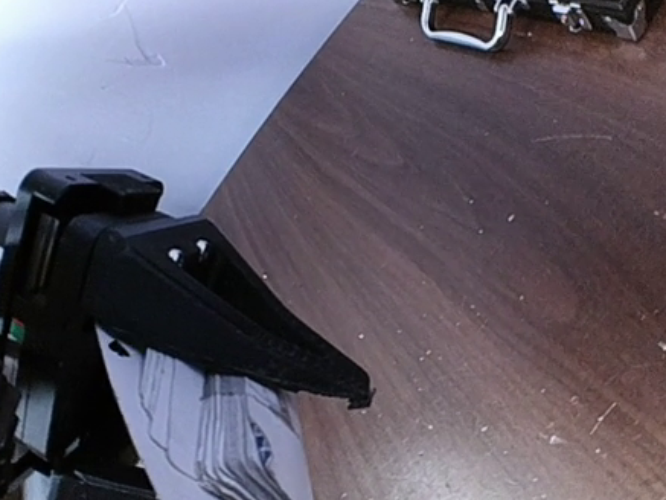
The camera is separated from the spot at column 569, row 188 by 27 centimetres.
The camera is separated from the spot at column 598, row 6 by 26 centimetres.
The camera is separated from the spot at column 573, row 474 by 21 centimetres.
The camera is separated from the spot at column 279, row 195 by 49 centimetres.
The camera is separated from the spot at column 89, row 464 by 13 centimetres.
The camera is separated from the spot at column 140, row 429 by 9 centimetres.
